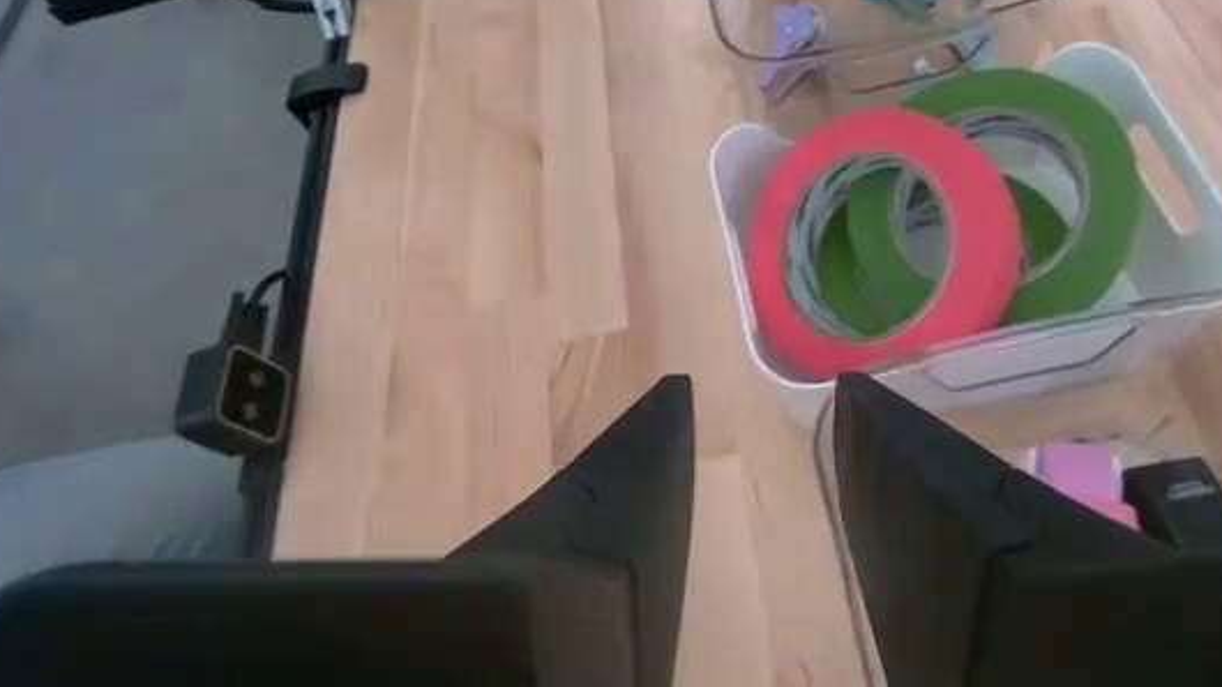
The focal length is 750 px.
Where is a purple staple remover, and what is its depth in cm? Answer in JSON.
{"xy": [798, 17], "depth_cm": 43.7}
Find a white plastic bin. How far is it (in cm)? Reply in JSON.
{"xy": [1022, 360], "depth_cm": 27.2}
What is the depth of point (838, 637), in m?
0.313
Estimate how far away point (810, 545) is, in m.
0.333
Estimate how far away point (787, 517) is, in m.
0.341
